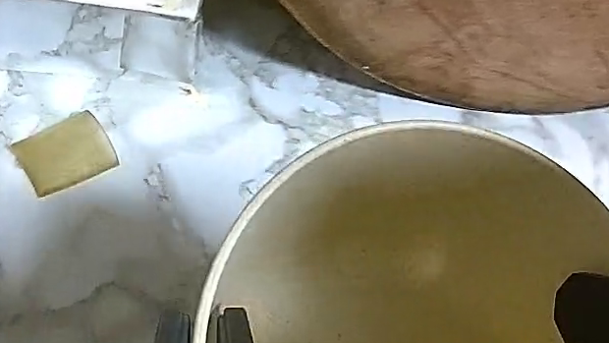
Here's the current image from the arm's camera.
small yellowish scrap pixel ... (66, 151)
cream bowl pixel ... (427, 262)
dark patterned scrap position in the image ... Not found.
